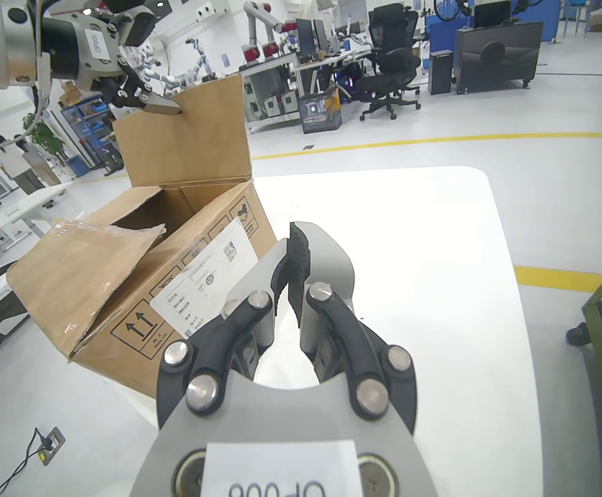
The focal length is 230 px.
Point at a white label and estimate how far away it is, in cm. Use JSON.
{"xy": [193, 297], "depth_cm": 23.1}
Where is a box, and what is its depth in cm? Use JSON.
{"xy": [88, 282], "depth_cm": 19.8}
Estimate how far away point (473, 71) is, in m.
2.425
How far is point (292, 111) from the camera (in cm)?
315.2
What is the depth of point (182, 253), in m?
0.218
